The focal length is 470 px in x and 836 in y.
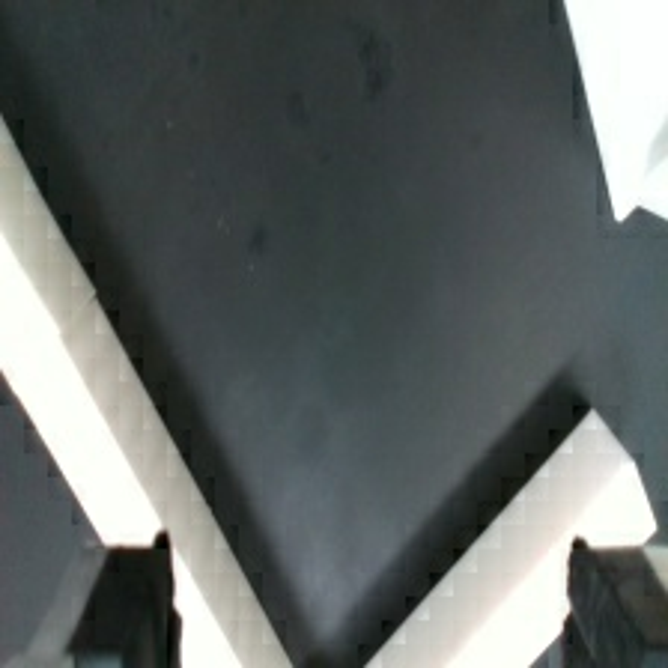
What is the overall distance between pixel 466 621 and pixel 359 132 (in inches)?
4.81

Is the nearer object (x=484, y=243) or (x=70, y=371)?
(x=70, y=371)

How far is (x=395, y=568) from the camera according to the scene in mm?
220

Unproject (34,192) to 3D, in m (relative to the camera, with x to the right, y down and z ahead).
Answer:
(-0.117, -0.029, 0.181)

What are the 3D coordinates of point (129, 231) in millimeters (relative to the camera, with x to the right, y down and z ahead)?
(-83, -22, 188)

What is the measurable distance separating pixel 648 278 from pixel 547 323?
0.04 meters

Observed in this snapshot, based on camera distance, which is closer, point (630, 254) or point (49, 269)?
point (49, 269)

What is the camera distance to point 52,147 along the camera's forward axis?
182 millimetres

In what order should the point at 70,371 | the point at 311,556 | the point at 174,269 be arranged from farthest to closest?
the point at 311,556 → the point at 174,269 → the point at 70,371

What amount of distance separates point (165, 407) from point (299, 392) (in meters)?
0.06

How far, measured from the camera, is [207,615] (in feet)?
0.63

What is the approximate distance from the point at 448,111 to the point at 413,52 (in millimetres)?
19

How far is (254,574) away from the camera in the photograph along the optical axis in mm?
218

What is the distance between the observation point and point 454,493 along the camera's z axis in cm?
21.4

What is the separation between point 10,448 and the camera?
202mm

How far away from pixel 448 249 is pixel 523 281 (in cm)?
3.3

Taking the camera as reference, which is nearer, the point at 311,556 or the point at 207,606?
the point at 207,606

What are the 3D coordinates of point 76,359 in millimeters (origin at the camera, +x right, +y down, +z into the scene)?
(-96, 6, 173)

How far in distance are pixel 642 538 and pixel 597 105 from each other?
9.8 centimetres

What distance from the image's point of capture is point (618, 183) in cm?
18.9

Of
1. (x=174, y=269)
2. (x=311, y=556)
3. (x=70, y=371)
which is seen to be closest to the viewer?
(x=70, y=371)

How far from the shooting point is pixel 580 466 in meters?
0.20

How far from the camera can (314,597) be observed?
22.1 cm
